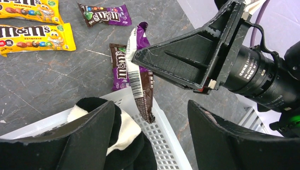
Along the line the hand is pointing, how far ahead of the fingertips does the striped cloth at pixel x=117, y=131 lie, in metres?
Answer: About 0.014 metres
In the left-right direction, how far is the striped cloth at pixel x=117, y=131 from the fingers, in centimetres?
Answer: Left by 5.2 centimetres
